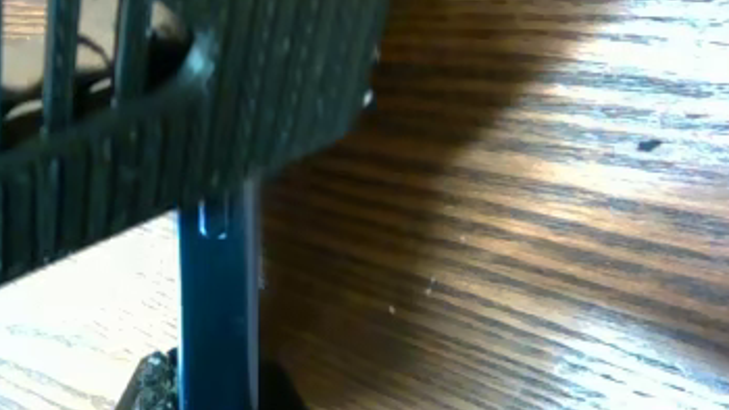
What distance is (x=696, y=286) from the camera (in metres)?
0.096

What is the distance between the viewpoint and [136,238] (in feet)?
0.538

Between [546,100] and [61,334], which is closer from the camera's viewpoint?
[546,100]

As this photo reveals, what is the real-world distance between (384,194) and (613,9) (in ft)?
0.150

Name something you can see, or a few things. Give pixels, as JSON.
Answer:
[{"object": "phone", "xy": [217, 292]}]

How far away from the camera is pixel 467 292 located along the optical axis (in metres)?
0.115

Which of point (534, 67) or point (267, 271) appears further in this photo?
point (267, 271)

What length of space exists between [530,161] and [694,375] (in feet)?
0.113

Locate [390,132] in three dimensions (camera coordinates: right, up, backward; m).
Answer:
(0.004, 0.012, -0.113)

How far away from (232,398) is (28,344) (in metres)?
0.181

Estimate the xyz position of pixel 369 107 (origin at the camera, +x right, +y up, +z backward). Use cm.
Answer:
(0.1, 1.6, -11.4)

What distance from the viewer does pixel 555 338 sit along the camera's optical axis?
0.109 metres

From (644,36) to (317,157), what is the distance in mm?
56

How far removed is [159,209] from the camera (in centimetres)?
5.0

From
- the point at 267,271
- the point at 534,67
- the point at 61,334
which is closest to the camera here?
the point at 534,67

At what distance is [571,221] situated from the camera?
0.102m

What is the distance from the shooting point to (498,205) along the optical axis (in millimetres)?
107

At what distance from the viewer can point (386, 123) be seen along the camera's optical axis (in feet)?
0.371
